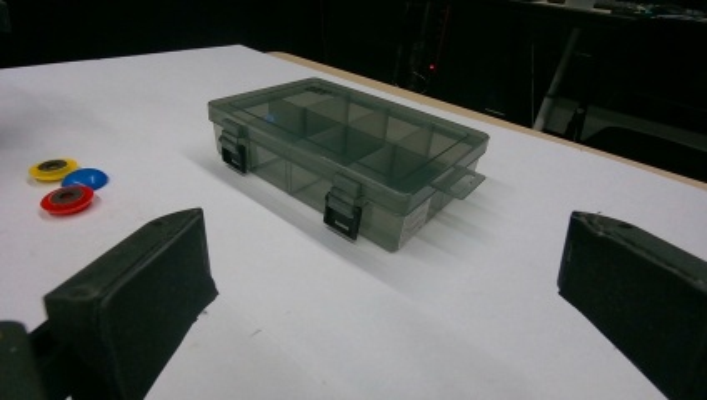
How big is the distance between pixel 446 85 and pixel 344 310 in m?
2.03

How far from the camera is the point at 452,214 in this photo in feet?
0.91

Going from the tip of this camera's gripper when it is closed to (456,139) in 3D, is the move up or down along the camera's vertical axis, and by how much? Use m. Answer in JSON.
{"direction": "up", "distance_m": 0.058}

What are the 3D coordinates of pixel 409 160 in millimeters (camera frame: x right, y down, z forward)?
(42, -28, 269)

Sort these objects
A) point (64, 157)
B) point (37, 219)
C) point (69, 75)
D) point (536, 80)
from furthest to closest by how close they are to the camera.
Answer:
1. point (536, 80)
2. point (69, 75)
3. point (64, 157)
4. point (37, 219)

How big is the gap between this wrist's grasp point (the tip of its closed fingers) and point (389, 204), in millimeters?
101

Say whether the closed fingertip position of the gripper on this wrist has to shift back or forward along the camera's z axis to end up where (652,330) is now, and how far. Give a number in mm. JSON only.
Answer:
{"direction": "back", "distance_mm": 45}

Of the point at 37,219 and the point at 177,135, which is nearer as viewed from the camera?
the point at 37,219

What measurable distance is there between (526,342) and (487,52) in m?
2.00

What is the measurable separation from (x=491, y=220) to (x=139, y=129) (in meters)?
0.34

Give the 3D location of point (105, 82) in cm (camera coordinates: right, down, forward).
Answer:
(-31.0, -14.7, 45.2)

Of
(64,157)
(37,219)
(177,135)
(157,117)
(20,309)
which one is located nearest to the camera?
(20,309)

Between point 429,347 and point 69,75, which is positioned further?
point 69,75

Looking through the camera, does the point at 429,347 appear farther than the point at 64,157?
No

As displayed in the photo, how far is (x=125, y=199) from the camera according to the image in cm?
25.9

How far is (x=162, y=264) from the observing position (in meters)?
0.07

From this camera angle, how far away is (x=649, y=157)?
0.96m

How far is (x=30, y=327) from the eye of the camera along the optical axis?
0.17 meters

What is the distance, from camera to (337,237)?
0.797ft

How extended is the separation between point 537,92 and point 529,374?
1857 millimetres

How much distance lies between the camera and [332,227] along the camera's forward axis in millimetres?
243

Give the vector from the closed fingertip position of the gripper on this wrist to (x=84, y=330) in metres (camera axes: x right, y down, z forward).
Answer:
(-0.049, 0.013, -0.058)

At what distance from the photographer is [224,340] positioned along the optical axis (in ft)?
0.57

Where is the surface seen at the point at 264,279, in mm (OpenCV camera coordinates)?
(-50, 46, 207)

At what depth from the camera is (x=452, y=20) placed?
1.86 m

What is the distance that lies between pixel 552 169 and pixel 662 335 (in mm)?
325

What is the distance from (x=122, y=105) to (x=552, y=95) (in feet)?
5.19
